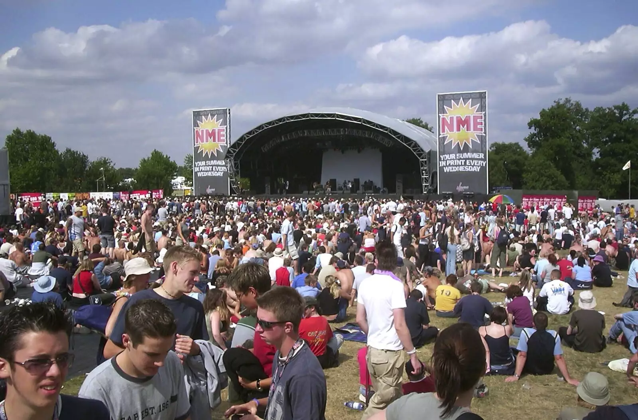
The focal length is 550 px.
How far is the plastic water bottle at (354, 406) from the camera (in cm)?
529.3
